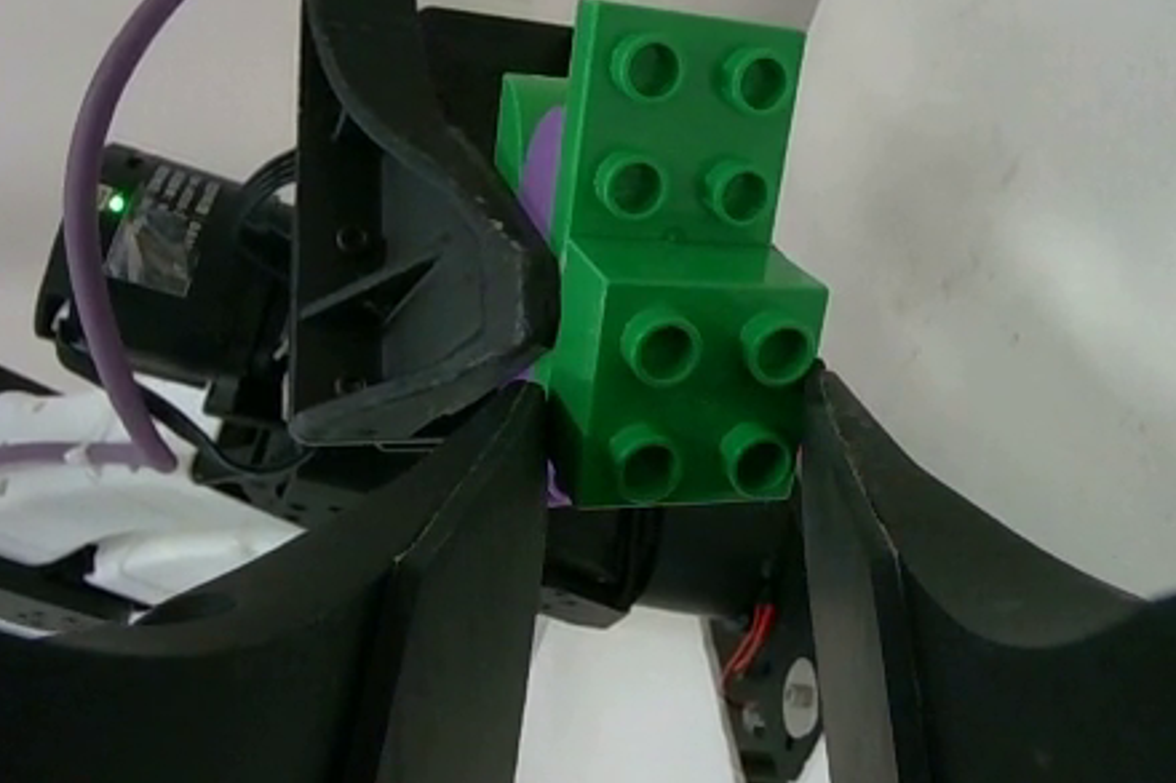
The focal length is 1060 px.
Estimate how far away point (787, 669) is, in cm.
42.7
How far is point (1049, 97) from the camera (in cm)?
36.8
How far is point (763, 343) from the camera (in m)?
0.139
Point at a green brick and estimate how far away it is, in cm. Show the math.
Pixel: (685, 351)
Edge pixels: (680, 500), (692, 246)
Size in pixels = sqrt((692 - 680)**2 + (500 - 246)**2) = 254 px
Actual size ~ 3.4 cm
Distance = focal length * actual size / size in pixels = 1060 * 3.4 / 254 = 14.2 cm
